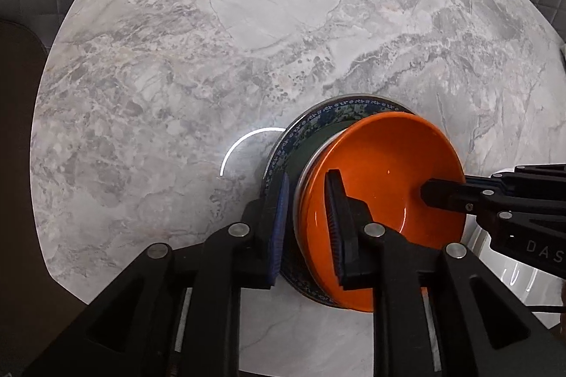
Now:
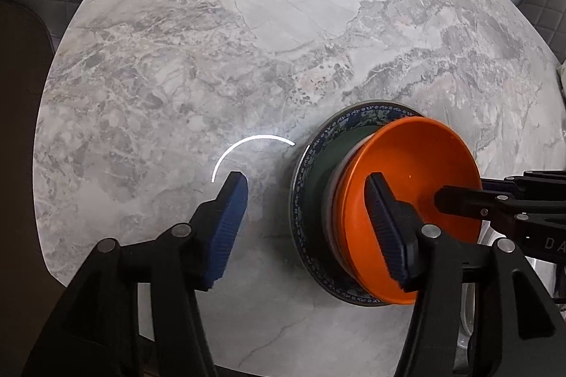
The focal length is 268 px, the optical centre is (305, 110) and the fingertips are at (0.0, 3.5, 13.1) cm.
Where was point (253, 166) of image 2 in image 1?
[231, 167]
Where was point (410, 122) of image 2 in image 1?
[383, 118]
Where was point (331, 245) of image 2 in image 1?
[298, 244]
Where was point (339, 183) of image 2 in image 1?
[306, 182]
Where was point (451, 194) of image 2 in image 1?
[438, 187]
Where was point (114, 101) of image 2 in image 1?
[98, 111]
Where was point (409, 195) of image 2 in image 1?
[389, 189]
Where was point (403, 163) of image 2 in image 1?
[380, 158]
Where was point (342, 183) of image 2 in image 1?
[308, 182]
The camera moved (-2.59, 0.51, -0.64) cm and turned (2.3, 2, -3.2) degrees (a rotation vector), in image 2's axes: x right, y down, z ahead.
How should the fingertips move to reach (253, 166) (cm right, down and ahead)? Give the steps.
Same point in image 1: (231, 167)
Lens distortion: small
Without the rotation = (231, 167) rotated by (-2.3, -2, 3.2) degrees = (217, 174)
Parallax in x = 217 − 253 = -36 px
Pixels from centre = 217 − 305 = -88 px
Depth = (focal length × move right − pixels from centre × move ahead) ÷ parallax = (268 × (-2.59) − (-88) × (-0.64)) ÷ (-36) = (-694.12 − 56.32) ÷ (-36) = -750.44 ÷ (-36) = 20.8 cm
Right of the camera ≈ -4.2 cm
Down from the camera ≈ 4.5 cm
Offset = (right, down, depth) − fingertips = (-4.2, 4.5, 20.8) − (0.0, 3.5, 13.1) = (-4.2, 1.0, 7.7) cm
If I closed now, would that point be between the fingertips? no
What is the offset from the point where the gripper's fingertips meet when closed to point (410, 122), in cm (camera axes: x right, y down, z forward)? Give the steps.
Same point in image 1: (383, 118)
Lens distortion: too large to triangulate
Depth by eye ≈ 15.7 cm
Right of the camera ≈ 6.6 cm
Down from the camera ≈ 0.7 cm
Offset = (right, down, depth) − fingertips = (6.6, 0.7, 15.7) − (0.0, 3.5, 13.1) = (6.6, -2.8, 2.6) cm
If I closed now, would that point be between the fingertips? no
